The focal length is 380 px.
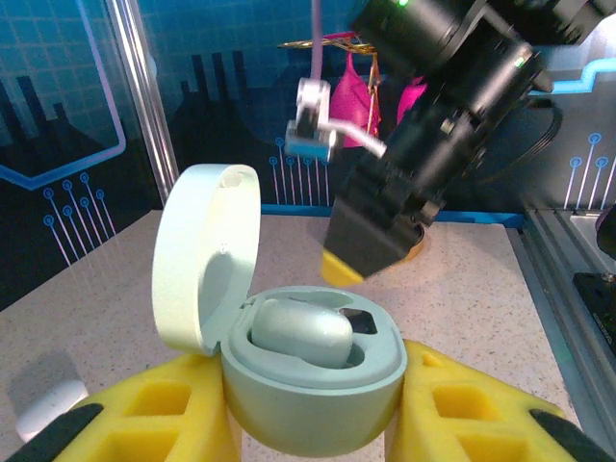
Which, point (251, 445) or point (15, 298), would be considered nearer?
point (251, 445)

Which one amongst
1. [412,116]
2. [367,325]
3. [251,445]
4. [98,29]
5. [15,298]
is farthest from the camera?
[98,29]

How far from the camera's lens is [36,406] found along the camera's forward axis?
340 mm

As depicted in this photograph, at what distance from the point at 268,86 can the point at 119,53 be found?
292 mm

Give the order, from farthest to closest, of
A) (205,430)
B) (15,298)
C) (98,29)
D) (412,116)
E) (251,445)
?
(98,29), (15,298), (251,445), (412,116), (205,430)

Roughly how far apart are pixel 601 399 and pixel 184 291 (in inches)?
16.74

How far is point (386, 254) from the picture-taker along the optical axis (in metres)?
0.244

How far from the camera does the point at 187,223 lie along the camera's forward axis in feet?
0.202

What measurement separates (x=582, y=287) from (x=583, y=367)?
118mm

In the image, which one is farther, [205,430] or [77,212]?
[77,212]

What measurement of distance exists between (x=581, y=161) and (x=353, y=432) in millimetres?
716

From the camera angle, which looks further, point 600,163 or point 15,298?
point 600,163

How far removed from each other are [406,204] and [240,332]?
0.188 m

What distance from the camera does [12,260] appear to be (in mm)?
544

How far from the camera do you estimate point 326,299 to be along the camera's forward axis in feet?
0.323

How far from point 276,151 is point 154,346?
1.470 feet

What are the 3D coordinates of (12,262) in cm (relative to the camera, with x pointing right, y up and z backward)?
(-43.4, -4.7, -54.3)

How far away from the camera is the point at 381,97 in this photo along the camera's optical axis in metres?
0.627

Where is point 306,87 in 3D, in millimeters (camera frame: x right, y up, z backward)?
(-1, 99, -257)

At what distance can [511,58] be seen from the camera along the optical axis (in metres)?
0.227

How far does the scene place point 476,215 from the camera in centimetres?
69.0

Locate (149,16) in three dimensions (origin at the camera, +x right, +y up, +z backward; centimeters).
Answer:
(-29.7, 40.0, -69.5)

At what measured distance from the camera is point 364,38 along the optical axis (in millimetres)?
233
